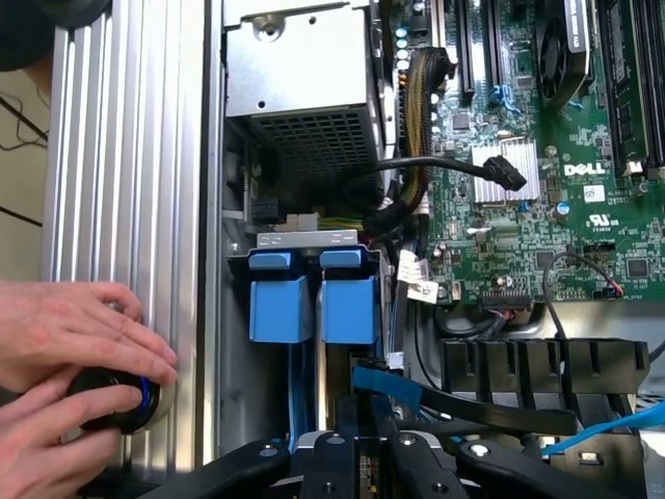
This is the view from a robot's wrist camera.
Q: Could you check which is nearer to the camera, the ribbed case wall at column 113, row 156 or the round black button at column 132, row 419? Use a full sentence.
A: Looking at the ribbed case wall at column 113, row 156 and the round black button at column 132, row 419, the camera sits closer to the round black button.
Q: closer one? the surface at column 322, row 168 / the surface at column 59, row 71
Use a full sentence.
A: Weighing the surface at column 322, row 168 against the surface at column 59, row 71 for camera distance, the nearer is the surface at column 322, row 168.
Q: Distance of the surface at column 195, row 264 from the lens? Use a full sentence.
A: The z-distance from the camera to the surface at column 195, row 264 is 36.0 centimetres.
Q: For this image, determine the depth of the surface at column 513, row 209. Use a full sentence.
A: From the lens, the surface at column 513, row 209 is about 29.4 centimetres away.
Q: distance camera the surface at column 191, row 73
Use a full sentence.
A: The surface at column 191, row 73 is at a depth of 38.5 centimetres.
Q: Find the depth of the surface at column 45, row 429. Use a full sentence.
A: By my estimate, the surface at column 45, row 429 is 25.8 centimetres from the camera.
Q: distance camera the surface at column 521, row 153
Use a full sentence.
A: The distance from the camera to the surface at column 521, row 153 is 29.0 centimetres.
